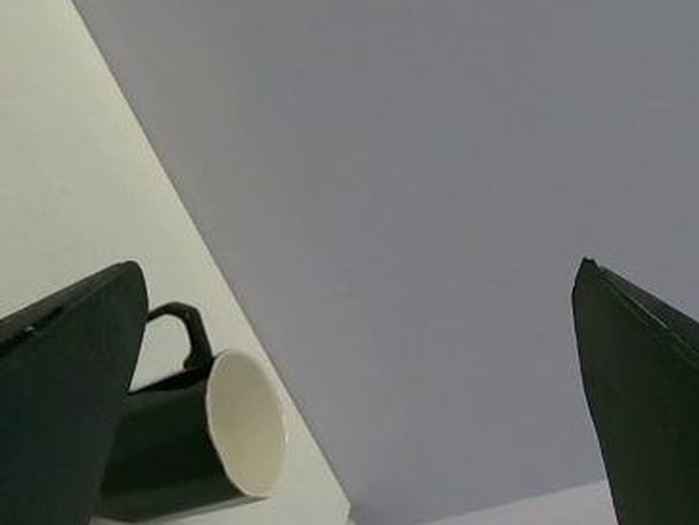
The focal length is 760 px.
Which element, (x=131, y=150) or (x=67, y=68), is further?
(x=131, y=150)

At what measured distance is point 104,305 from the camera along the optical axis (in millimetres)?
132

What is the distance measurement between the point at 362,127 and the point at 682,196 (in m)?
0.26

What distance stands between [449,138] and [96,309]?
0.49m

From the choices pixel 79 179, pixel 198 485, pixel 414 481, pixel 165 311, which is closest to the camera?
pixel 198 485

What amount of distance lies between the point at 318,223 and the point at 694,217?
307 mm

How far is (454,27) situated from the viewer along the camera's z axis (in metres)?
0.55

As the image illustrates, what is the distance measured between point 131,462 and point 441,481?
404 mm

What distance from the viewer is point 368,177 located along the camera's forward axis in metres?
0.62

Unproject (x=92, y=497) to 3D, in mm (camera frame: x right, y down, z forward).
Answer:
(-43, 39, 133)

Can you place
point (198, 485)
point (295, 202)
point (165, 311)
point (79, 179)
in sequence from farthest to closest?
point (295, 202), point (79, 179), point (165, 311), point (198, 485)

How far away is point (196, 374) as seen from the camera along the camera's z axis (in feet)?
1.40

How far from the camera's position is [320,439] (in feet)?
2.48

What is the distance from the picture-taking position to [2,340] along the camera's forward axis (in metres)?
0.10

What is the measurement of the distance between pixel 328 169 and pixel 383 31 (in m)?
0.12

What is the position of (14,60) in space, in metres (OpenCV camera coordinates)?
(-0.229, -0.138, 0.513)

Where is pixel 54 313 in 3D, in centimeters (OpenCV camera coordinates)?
(-4.4, 0.7, 11.5)

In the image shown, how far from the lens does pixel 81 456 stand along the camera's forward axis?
12.6 cm

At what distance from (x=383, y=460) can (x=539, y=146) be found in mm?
351

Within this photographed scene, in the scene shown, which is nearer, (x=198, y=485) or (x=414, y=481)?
(x=198, y=485)

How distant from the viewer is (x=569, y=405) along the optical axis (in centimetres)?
68.6

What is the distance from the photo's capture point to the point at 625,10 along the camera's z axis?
52.3 centimetres

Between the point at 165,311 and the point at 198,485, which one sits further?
the point at 165,311
